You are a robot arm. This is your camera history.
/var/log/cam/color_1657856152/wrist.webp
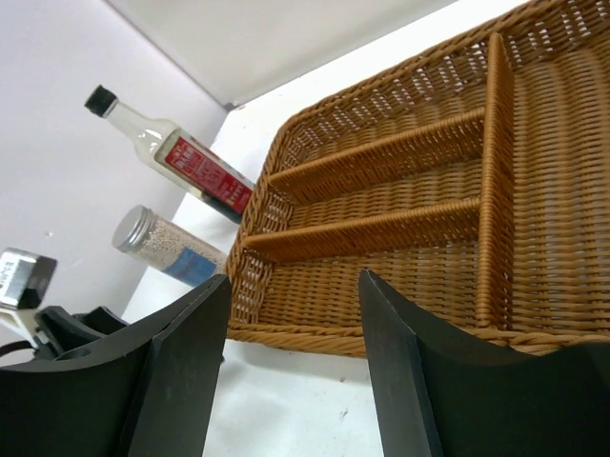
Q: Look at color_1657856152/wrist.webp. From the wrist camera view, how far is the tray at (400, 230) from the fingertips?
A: 17.2 cm
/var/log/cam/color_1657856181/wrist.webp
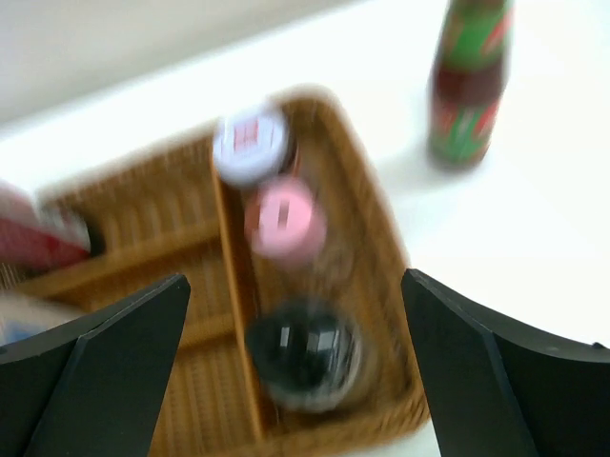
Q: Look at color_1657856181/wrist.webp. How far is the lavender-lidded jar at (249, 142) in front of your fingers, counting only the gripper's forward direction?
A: 15.6 cm
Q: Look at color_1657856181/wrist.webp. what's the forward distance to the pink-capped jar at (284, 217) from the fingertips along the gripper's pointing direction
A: 7.6 cm
